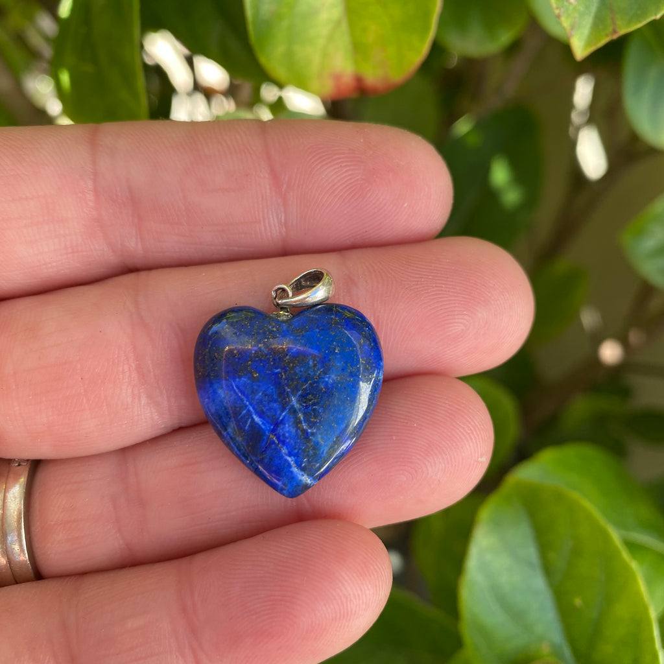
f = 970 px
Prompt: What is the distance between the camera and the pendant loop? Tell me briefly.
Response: 13.1 centimetres.

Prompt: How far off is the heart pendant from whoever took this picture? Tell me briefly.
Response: Somewhere near 12.7 centimetres.

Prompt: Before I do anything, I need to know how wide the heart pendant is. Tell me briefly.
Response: Just about 2.4 centimetres.

